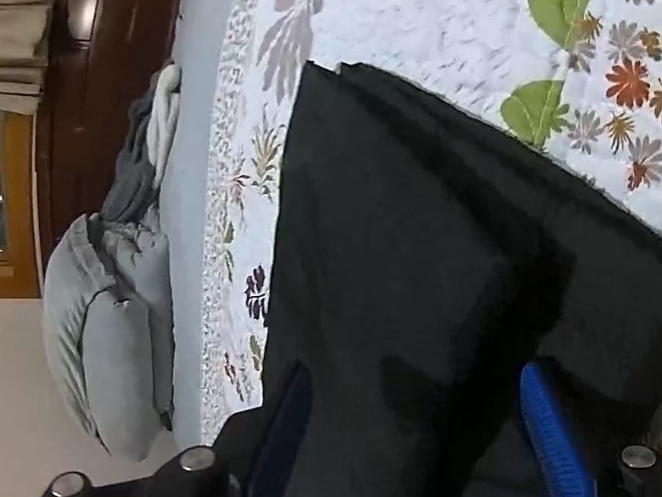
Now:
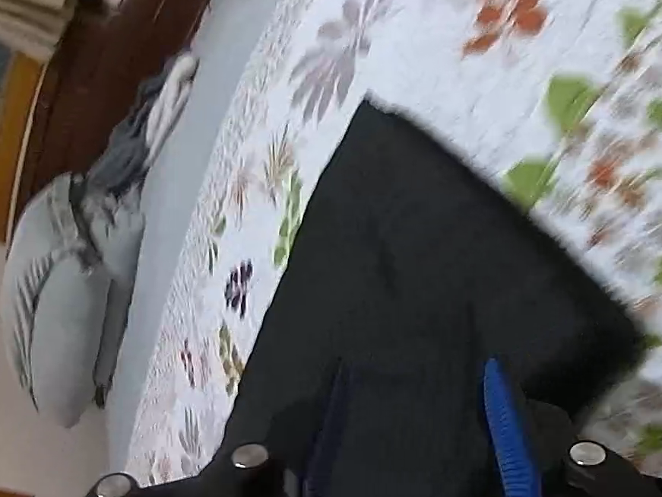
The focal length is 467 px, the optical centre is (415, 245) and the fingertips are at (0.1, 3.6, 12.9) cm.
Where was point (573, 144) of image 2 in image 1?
[578, 52]
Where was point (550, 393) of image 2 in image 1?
[620, 391]
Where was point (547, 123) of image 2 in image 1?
[539, 32]
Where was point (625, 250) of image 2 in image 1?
out of view
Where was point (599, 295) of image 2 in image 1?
out of view
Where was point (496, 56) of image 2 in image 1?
out of view
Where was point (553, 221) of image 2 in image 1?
[577, 159]
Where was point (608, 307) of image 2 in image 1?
out of view
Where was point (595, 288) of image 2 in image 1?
[656, 243]
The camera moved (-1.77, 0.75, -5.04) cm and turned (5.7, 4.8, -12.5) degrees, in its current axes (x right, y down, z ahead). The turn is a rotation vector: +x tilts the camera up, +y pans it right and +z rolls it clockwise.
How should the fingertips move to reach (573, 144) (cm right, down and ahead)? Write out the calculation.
Match in image 1: (578, 52)
Lens distortion: too large to triangulate
Depth by eye ≈ 18.7 cm
Right of the camera ≈ 6.7 cm
Down from the camera ≈ -4.3 cm
From the fingertips = (right, down, depth) − fingertips = (6.7, -4.3, 18.7) − (0.1, 3.6, 12.9) = (6.6, -7.9, 5.8) cm
Between the fingers? no
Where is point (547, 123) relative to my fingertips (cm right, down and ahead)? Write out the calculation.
Match in image 1: (539, 32)
Lens distortion: too large to triangulate
Depth by eye ≈ 20.0 cm
Right of the camera ≈ 6.0 cm
Down from the camera ≈ -5.5 cm
From the fingertips = (right, down, depth) − fingertips = (6.0, -5.5, 20.0) − (0.1, 3.6, 12.9) = (5.9, -9.1, 7.1) cm
Between the fingers? no
